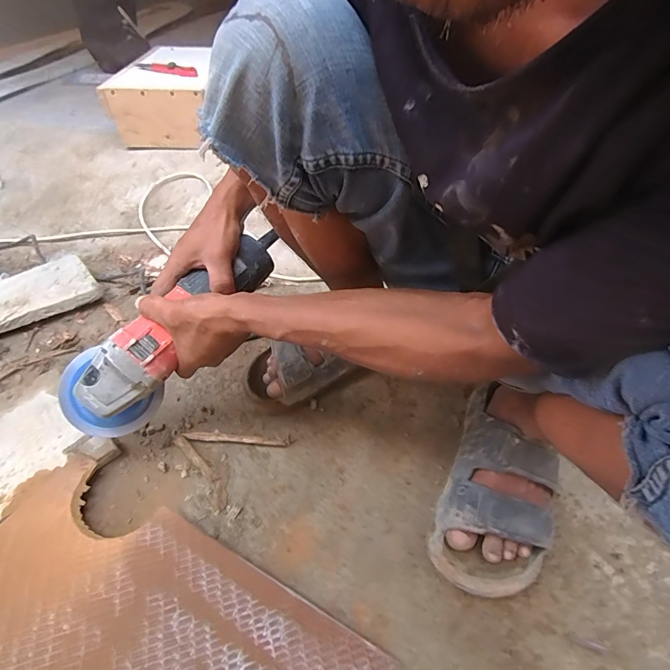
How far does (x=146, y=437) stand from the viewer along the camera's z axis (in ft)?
1.633

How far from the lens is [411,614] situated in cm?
37.6

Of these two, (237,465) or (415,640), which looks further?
(237,465)

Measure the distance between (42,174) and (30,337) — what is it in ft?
1.645

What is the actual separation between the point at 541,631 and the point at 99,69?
73.82 inches

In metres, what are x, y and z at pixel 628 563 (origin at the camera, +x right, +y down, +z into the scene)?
(0.314, 0.245, 0.411)

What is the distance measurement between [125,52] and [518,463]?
1736 millimetres

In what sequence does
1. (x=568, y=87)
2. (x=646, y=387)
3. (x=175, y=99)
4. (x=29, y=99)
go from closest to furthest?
1. (x=568, y=87)
2. (x=646, y=387)
3. (x=175, y=99)
4. (x=29, y=99)

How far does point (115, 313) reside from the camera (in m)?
0.657

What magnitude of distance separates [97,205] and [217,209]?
0.590m

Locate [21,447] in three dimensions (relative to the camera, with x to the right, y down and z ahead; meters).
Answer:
(-0.372, 0.133, 0.457)

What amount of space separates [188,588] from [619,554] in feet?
1.481

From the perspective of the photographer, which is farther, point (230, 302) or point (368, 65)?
point (230, 302)

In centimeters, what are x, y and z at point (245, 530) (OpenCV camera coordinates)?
(-9.8, 21.4, 42.1)

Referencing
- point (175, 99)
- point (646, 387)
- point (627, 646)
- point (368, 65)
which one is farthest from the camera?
point (175, 99)

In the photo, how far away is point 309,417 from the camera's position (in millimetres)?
528

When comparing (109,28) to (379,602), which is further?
(109,28)

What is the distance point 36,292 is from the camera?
64.2 centimetres

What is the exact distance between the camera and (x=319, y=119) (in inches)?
9.00

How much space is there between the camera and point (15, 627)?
33.9cm

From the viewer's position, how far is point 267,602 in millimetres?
362

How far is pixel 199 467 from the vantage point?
467 mm

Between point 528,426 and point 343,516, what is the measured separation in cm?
22.4
